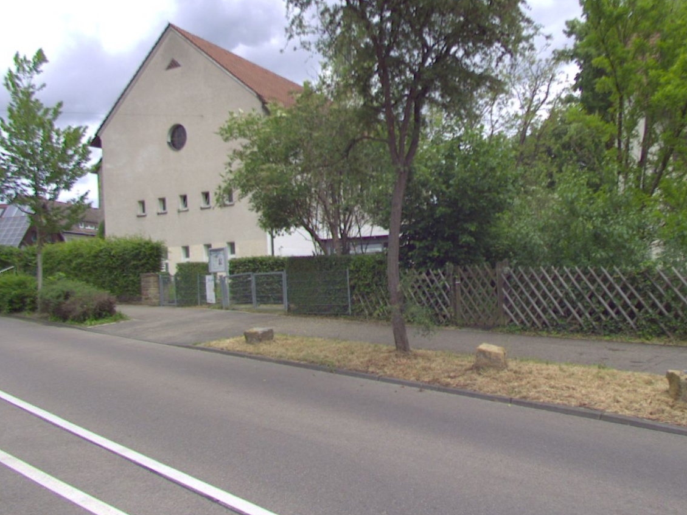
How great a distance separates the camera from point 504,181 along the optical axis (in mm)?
12067

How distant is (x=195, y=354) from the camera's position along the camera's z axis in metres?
11.4

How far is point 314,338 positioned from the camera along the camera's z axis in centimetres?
1185

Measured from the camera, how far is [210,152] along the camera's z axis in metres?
34.3

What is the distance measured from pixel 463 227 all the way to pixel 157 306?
42.6 feet

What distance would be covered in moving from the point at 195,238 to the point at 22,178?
14612 millimetres

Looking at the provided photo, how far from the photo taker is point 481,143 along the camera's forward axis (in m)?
11.9

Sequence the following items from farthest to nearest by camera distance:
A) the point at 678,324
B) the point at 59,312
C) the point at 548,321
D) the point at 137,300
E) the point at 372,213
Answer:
the point at 137,300
the point at 59,312
the point at 372,213
the point at 548,321
the point at 678,324

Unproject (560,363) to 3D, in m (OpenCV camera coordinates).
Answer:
(2.97, 1.41, 8.15)

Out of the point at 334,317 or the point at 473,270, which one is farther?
the point at 334,317

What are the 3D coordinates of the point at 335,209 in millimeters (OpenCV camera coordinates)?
(-159, -1036, 13458)

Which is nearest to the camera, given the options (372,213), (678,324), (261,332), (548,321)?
(678,324)

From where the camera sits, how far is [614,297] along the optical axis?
978 centimetres

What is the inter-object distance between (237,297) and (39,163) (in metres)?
7.44

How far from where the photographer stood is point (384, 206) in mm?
14983

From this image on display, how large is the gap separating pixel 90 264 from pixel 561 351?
21771mm

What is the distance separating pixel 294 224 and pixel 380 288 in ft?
8.85

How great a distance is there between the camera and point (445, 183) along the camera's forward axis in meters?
12.4

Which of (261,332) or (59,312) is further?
(59,312)

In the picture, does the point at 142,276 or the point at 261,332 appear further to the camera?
the point at 142,276

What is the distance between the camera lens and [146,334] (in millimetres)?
14477

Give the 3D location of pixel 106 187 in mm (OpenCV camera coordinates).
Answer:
(-14501, -4159, 38240)

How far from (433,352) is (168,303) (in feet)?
48.2
